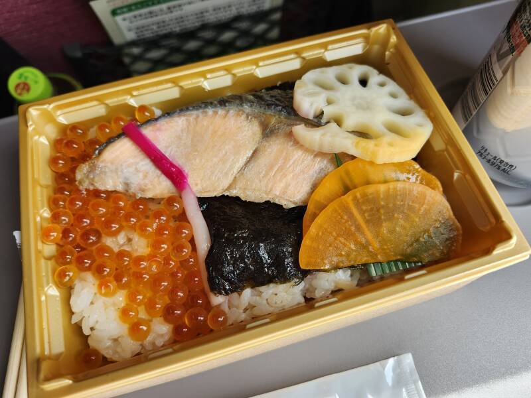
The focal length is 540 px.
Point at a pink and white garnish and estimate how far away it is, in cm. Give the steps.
Pixel: (186, 199)
Edge pixels: (133, 123), (225, 300)
Size in the image = √((225 - 133)² + (300 - 123)²) = 199 px
Physical size ≈ 7.4 cm
Depth = focal length × physical size / size in the image = 540 × 7.4 / 199 = 20.1 cm
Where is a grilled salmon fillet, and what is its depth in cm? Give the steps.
Pixel: (217, 153)
Edge pixels: (79, 165), (332, 155)
Size in the image = √((332 - 79)² + (165 - 155)²) = 253 px
Physical size ≈ 9.4 cm
Depth = focal length × physical size / size in the image = 540 × 9.4 / 253 = 20.1 cm
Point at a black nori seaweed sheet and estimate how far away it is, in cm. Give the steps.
Pixel: (251, 243)
Edge pixels: (210, 233), (298, 255)
Size in the image = √((298 - 210)² + (255 - 233)²) = 91 px
Physical size ≈ 3.2 cm
Depth = focal length × physical size / size in the image = 540 × 3.2 / 91 = 19.0 cm
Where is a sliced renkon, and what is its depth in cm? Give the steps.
Pixel: (359, 114)
Edge pixels: (294, 91), (428, 136)
Size in the image = √((428 - 294)² + (136 - 91)²) = 141 px
Physical size ≈ 5.2 cm
Depth = focal length × physical size / size in the image = 540 × 5.2 / 141 = 19.9 cm
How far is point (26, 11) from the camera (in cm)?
24.9
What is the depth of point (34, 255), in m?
0.189
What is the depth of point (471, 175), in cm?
19.3
